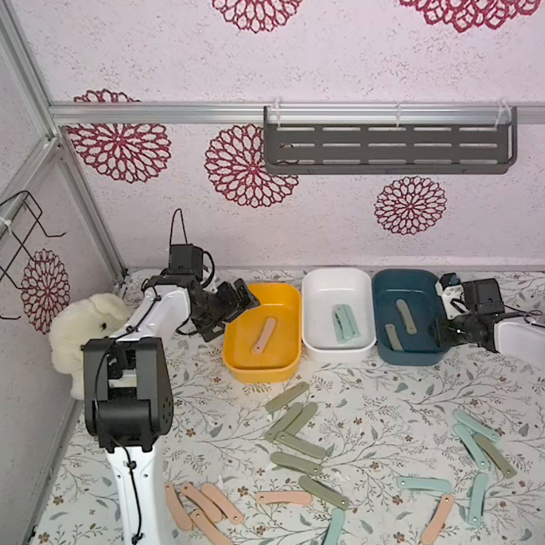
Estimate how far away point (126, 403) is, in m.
0.600
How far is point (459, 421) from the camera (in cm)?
96.7
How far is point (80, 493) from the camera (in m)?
0.879
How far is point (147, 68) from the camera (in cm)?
89.5
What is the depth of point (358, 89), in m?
0.932
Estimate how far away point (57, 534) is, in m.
0.834
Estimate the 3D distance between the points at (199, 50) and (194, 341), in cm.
58.6
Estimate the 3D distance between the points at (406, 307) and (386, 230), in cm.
20.4
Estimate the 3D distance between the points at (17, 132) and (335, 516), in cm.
89.7
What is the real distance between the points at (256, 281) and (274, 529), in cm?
60.0
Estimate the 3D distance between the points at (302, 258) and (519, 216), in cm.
54.2
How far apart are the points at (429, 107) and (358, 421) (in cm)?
62.9
